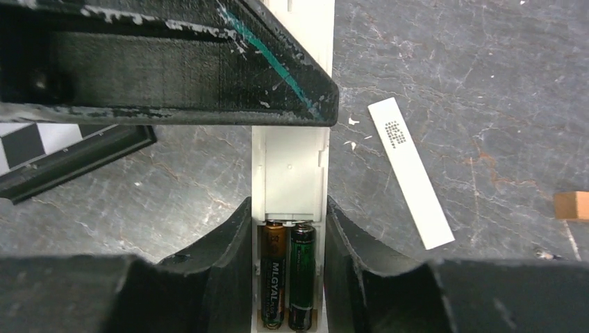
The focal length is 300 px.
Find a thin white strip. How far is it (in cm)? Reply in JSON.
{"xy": [434, 230], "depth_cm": 28.1}
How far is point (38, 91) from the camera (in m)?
0.065
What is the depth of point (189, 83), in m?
0.078
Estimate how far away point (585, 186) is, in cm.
28.6
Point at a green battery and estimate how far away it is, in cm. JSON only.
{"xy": [301, 295], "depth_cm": 11.7}
